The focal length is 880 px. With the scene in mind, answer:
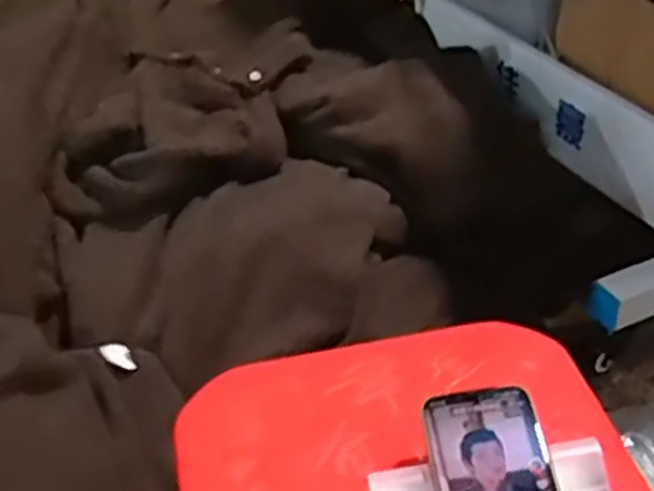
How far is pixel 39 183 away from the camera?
1071 millimetres

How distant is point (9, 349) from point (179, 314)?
207 mm

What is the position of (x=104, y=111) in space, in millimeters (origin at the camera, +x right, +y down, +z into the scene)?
(-264, -157, 1118)

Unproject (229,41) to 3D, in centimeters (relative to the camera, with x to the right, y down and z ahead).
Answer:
(-12.6, -26.6, 123.2)

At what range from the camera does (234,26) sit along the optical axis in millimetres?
1245

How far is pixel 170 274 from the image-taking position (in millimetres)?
1054

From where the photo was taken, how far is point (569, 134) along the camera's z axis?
1511 mm

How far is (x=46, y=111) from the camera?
107.7 centimetres

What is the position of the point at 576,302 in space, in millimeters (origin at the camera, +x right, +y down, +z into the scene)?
(400, 92, 1383)

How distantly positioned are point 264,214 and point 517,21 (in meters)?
0.92

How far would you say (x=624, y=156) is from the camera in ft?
4.58

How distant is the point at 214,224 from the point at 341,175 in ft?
0.62

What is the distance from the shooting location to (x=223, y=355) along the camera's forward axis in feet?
3.29

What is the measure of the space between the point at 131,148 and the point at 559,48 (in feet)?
3.34

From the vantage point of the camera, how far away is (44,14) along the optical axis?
1276 mm

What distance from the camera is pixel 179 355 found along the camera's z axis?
1.00 metres

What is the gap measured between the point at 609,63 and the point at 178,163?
0.95 m
